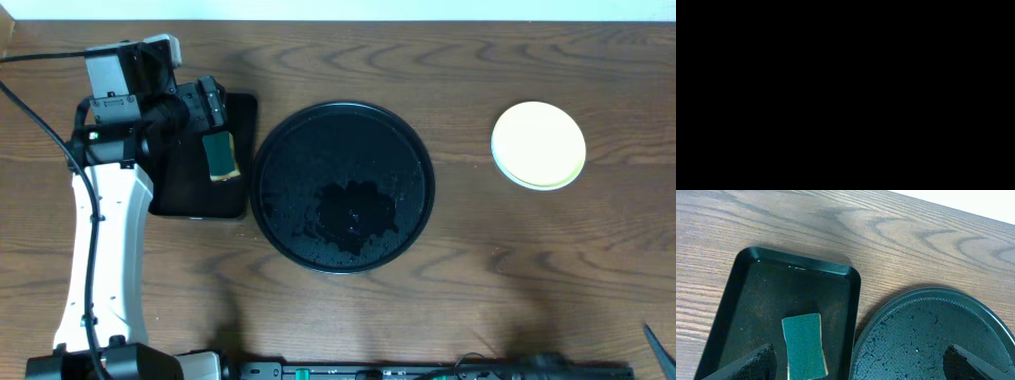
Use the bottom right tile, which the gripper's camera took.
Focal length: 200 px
<question>What forward advance puts the fingertips level with the sponge at <804, 347>? Measure in cm. Round it.</question>
<answer>roughly 15 cm</answer>
